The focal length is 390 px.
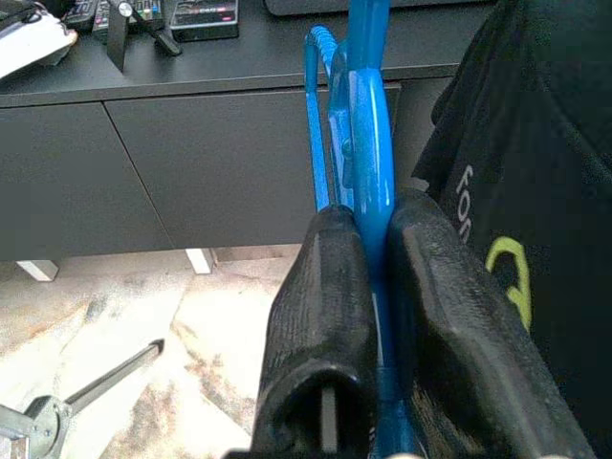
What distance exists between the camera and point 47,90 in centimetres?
50.1

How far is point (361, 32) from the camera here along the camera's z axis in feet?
0.248

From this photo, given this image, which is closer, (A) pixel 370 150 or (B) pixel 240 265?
(A) pixel 370 150

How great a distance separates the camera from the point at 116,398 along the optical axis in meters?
0.809

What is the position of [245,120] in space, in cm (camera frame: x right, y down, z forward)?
(-8.6, -15.3, 55.2)

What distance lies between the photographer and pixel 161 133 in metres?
0.561

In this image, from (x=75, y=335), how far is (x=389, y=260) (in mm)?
1022

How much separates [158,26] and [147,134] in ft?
0.532

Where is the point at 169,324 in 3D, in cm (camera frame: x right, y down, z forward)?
(-31.9, 22.7, 91.1)

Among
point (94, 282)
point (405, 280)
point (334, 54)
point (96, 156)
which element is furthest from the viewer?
point (94, 282)

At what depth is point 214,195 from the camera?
0.681 m

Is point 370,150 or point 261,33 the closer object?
point 370,150

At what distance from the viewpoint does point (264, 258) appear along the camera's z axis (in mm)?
1020

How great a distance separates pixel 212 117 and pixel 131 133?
122 mm

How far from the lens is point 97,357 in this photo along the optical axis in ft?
2.844

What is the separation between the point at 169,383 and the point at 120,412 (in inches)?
4.16

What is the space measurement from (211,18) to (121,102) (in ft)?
0.576

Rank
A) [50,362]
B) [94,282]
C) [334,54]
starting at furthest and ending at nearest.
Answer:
[94,282] → [50,362] → [334,54]

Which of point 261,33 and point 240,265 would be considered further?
point 240,265

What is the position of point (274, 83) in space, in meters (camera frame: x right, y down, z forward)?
(-0.041, -0.189, 0.510)

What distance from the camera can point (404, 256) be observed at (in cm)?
6.8

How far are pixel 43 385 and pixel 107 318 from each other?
6.95 inches

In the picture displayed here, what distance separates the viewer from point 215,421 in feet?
2.549
